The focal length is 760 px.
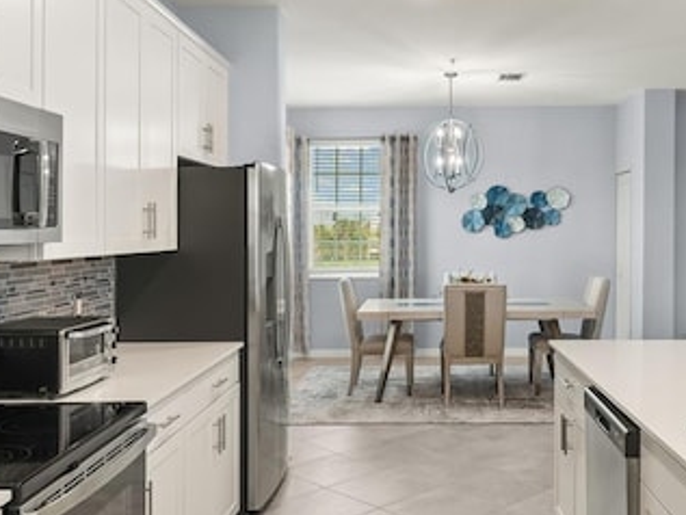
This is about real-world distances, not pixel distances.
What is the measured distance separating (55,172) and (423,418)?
148 inches

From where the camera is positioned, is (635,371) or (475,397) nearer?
(635,371)

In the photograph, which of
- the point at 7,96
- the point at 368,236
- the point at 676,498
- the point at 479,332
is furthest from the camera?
the point at 368,236

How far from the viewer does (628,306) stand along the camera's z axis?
7.34m

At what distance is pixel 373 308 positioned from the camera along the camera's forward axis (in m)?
6.29

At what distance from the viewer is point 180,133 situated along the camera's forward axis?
3.59 metres

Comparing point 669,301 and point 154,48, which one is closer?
point 154,48

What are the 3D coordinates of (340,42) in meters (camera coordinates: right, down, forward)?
(-0.01, -1.47, 5.17)

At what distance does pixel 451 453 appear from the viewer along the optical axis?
4695mm

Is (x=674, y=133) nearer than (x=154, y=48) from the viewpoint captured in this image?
No

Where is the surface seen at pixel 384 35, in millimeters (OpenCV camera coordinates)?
(278, -1457, 4954)

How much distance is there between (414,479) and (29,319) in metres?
2.36

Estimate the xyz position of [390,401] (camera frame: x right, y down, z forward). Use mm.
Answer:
(392, 1143, 6082)

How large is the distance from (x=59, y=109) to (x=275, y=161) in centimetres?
191

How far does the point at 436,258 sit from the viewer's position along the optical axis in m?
7.97

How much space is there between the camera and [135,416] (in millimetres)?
2221

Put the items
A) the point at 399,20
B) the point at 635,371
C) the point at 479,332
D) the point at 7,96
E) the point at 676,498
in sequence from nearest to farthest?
the point at 676,498
the point at 7,96
the point at 635,371
the point at 399,20
the point at 479,332

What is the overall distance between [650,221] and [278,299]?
4325 millimetres

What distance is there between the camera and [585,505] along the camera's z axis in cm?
273

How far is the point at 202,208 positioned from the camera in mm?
3577

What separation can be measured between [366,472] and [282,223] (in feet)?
4.97

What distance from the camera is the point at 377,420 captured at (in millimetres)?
5507

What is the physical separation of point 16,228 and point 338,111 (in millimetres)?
6150
